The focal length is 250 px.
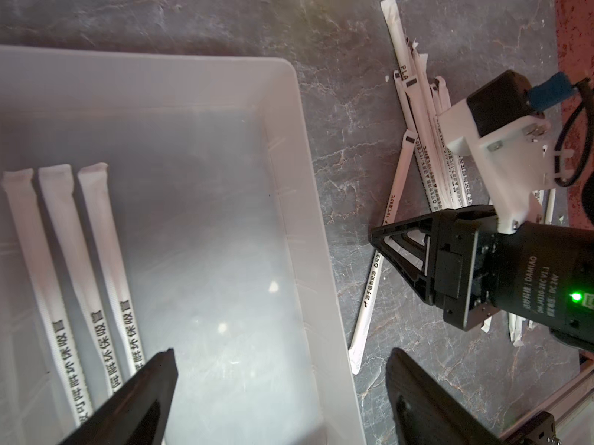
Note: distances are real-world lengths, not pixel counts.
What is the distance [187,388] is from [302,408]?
0.099 meters

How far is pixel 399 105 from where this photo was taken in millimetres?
294

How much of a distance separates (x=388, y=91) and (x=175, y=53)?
22.0 cm

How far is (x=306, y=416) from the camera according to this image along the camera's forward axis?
0.214m

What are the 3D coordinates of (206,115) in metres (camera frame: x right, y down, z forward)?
(-0.068, -0.076, 0.183)

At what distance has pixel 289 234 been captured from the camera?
205 millimetres

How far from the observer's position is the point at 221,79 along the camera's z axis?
0.155 m

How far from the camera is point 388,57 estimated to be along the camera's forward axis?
28.6cm

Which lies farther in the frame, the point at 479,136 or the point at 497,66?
the point at 497,66

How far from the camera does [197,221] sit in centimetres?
17.6

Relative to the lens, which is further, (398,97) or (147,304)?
(398,97)

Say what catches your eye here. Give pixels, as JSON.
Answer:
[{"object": "storage box", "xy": [306, 193]}]

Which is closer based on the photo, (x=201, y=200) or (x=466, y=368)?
(x=201, y=200)

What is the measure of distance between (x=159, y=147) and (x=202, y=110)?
4.2cm

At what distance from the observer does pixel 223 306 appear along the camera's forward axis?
183mm

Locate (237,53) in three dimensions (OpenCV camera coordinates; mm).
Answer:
(-49, -129, 199)

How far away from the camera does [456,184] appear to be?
0.334 m

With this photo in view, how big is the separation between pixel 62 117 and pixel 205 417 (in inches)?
8.18
